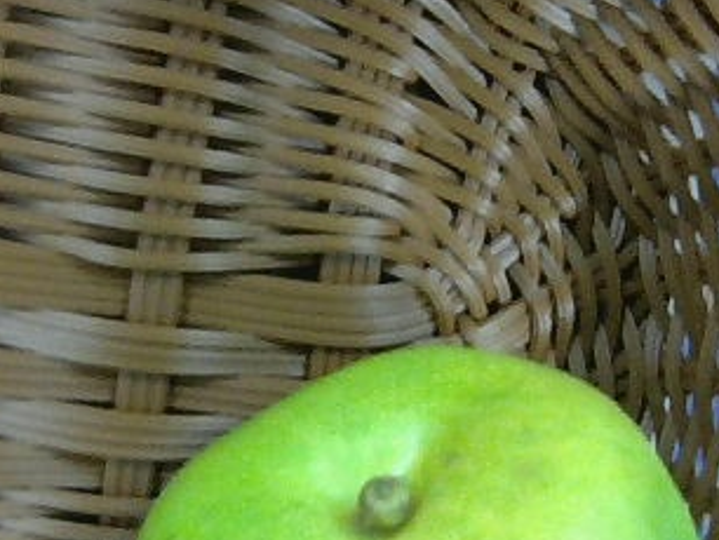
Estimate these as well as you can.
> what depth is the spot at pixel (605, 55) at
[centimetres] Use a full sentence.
The distance from the camera to the spot at pixel (605, 55) is 18.3 cm.
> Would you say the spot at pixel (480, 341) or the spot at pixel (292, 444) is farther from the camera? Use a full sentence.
When the spot at pixel (480, 341) and the spot at pixel (292, 444) are compared by camera distance, the farther is the spot at pixel (480, 341).
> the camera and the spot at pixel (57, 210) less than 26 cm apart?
Yes.
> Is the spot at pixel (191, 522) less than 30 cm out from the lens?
Yes.
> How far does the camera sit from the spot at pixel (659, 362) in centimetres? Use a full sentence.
The spot at pixel (659, 362) lies at roughly 20.6 cm from the camera.
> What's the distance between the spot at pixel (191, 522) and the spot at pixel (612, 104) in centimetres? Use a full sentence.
Taking depth into account, the spot at pixel (191, 522) and the spot at pixel (612, 104) are 10.0 cm apart.
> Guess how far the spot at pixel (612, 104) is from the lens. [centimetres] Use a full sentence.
In this image, the depth of the spot at pixel (612, 104) is roughly 19.1 cm.
